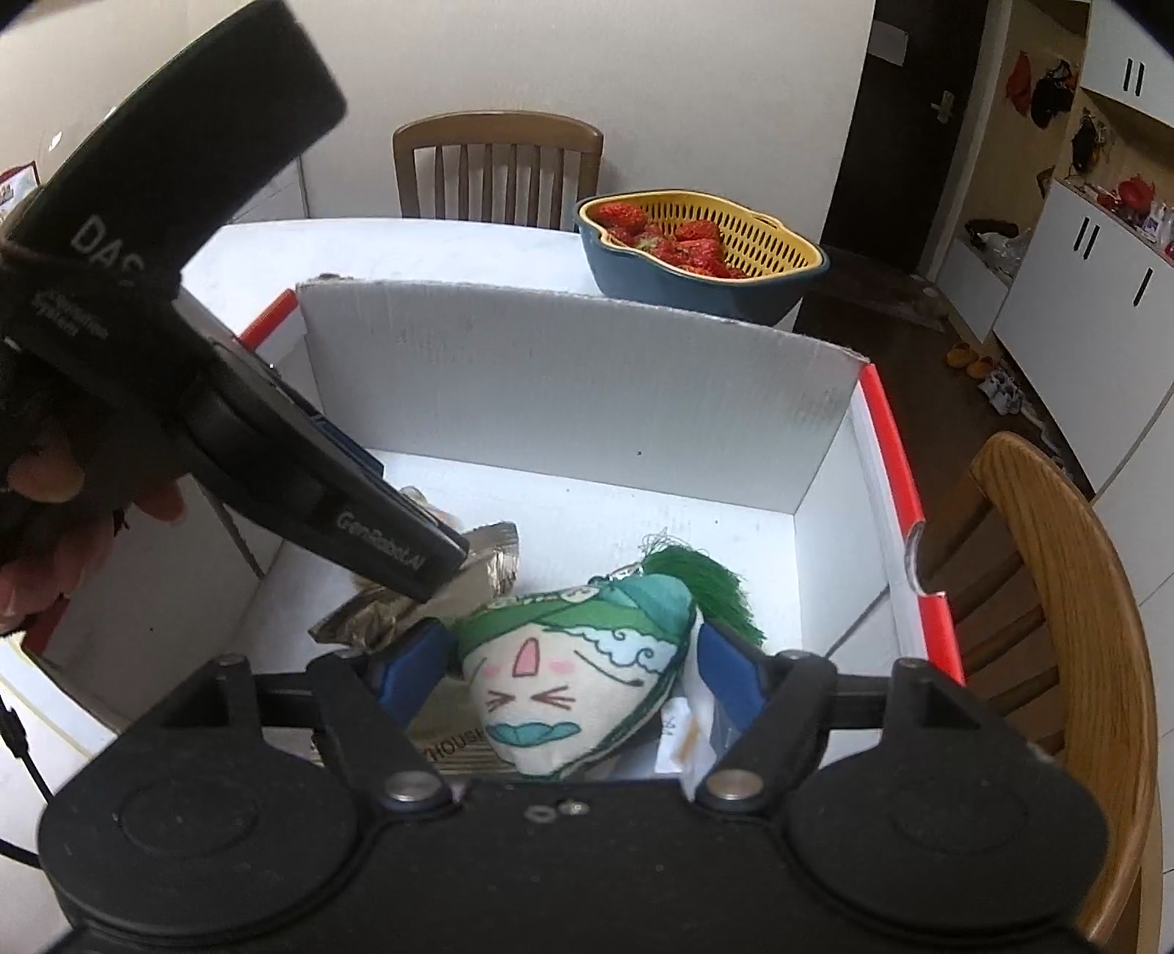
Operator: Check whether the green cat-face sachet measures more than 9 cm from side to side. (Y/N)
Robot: N
